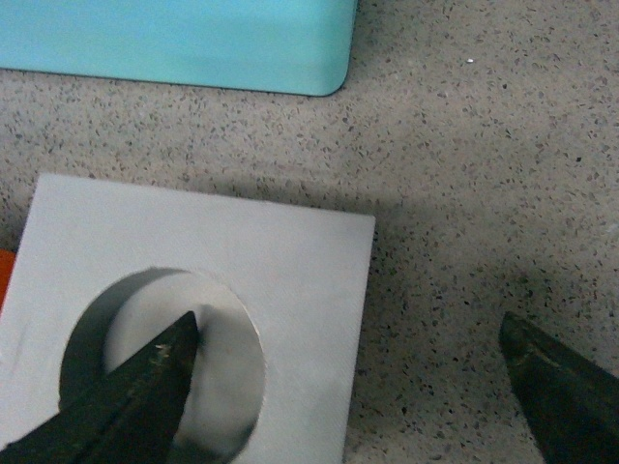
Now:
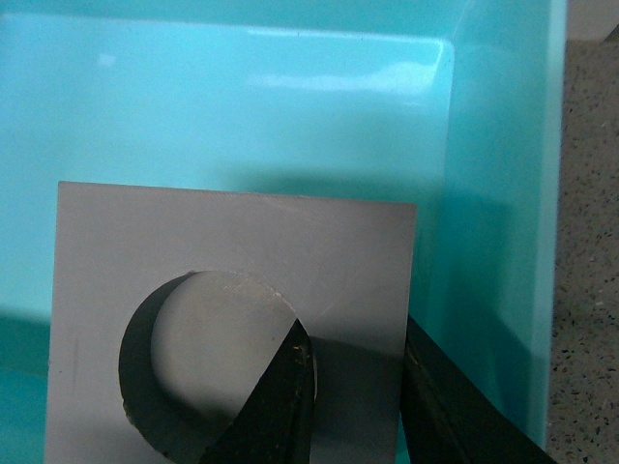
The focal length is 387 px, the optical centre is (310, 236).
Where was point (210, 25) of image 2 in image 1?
out of view
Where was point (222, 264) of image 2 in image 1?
moved
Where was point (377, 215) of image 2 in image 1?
moved
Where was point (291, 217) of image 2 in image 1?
moved
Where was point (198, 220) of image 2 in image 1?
moved
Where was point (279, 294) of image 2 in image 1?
moved
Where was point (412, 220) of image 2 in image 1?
moved
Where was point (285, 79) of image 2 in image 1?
out of view
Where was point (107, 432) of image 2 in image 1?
out of view
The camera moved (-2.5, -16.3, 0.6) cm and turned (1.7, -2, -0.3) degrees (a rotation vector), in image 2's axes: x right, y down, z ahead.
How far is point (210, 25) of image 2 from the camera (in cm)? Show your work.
In image 1: out of view, so can't triangulate
Depth ≈ 23.3 cm
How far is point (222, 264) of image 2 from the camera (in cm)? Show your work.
In image 1: it moved, so can't triangulate
Depth ≈ 9.1 cm
